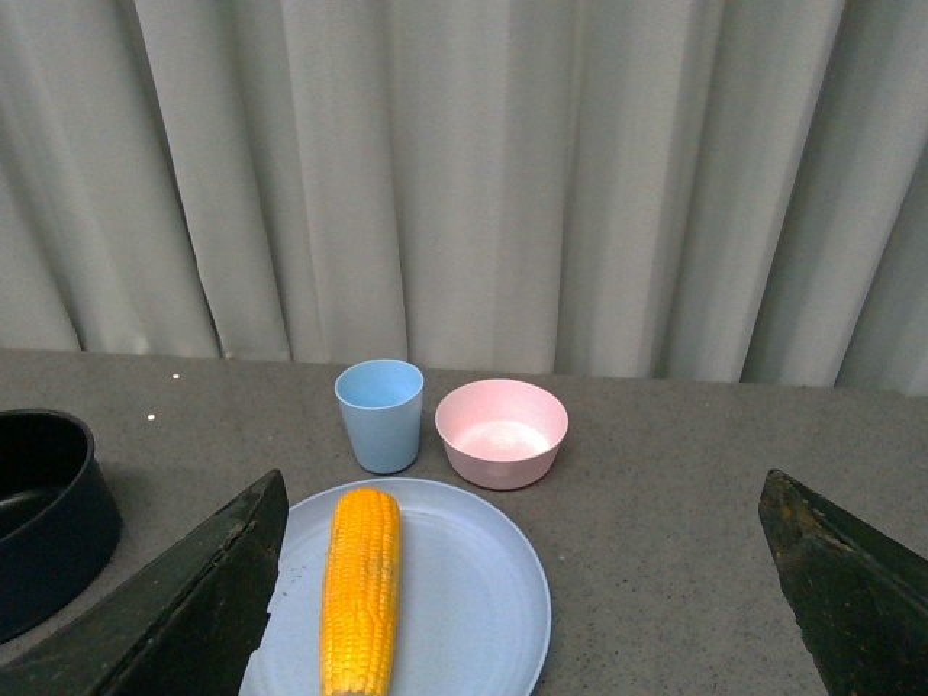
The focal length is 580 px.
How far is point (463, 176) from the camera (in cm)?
55.9
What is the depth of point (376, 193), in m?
0.570
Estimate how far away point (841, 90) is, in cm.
52.2
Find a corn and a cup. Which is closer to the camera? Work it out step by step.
Corn: at (363, 564), depth ≈ 38.0 cm
Cup: at (379, 392), depth ≈ 54.5 cm
Compare the depths: 38.0 < 54.5
Answer: corn
